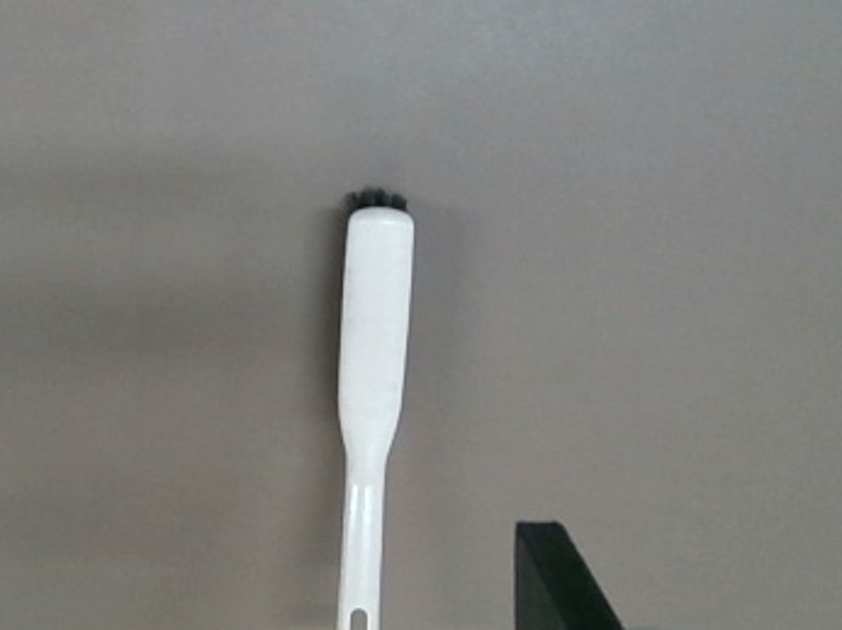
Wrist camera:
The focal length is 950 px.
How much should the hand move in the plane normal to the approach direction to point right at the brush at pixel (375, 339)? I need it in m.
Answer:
0.058 right, 0.066 down
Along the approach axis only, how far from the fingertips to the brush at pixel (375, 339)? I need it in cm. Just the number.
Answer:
37.8
